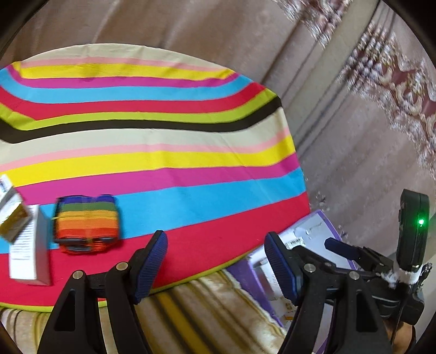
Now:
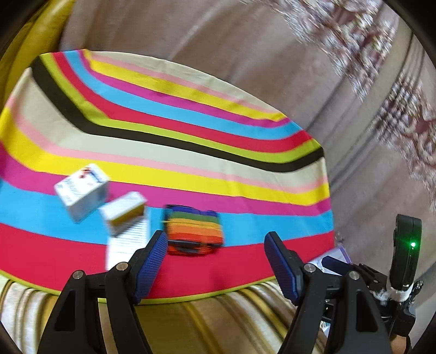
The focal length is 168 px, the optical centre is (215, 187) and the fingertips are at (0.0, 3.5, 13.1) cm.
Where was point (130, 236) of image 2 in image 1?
[21, 241]
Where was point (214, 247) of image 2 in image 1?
[115, 241]
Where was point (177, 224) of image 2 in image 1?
[63, 219]
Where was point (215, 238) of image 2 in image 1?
[105, 231]
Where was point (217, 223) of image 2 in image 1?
[111, 209]
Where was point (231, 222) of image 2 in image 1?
[147, 202]
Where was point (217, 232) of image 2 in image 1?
[110, 221]
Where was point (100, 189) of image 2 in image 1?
[8, 197]
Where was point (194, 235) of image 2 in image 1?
[77, 231]
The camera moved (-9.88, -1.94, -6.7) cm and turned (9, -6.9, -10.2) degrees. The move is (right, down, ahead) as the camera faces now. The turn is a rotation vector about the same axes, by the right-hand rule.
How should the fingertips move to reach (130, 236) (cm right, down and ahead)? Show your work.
Match in image 1: (21, 241)
Lens distortion: too large to triangulate
Depth by eye ~ 15.2 cm
Right of the camera ~ -8.6 cm
Down from the camera ~ 5.0 cm
Offset = (right, down, depth) - fingertips = (-8.6, 5.0, 15.2) - (0.0, 3.5, 13.1) = (-8.6, 1.5, 2.1) cm
Between the fingers? no
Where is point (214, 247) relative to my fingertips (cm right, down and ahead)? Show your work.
Match in image 1: (115, 241)
Lens distortion: too large to triangulate
Depth by eye ~ 20.6 cm
Right of the camera ~ 0.0 cm
Down from the camera ~ 7.7 cm
Offset = (right, down, depth) - fingertips = (0.0, 7.7, 20.6) - (0.0, 3.5, 13.1) = (0.0, 4.2, 7.5) cm
Between the fingers? no
